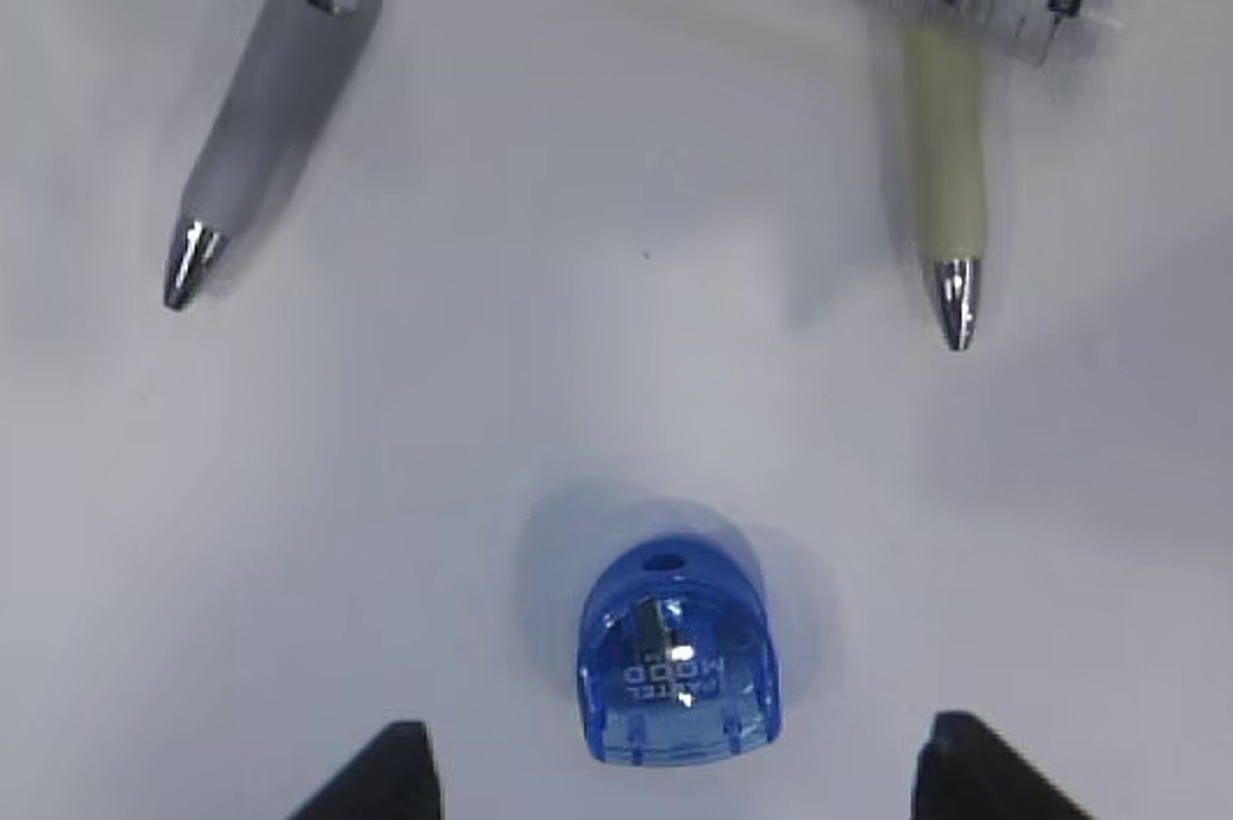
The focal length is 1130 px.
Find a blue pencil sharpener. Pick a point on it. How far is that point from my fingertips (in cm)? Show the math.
Where the fingertips would meet: pixel (671, 750), depth ≈ 12.1 cm
Blue pencil sharpener: pixel (675, 661), depth ≈ 19.8 cm
Ahead = object depth − fingertip depth = 19.8 − 12.1 = 7.7 cm
Right of the fingertips ≈ 0.0 cm
Down from the fingertips ≈ 0.1 cm
Straight-line distance = √(ahead² + right² + down²) = √(7.7² + 0.0² + 0.1²) = 7.7 cm
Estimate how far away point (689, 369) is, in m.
0.200
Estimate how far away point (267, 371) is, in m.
0.198
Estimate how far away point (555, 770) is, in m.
0.226
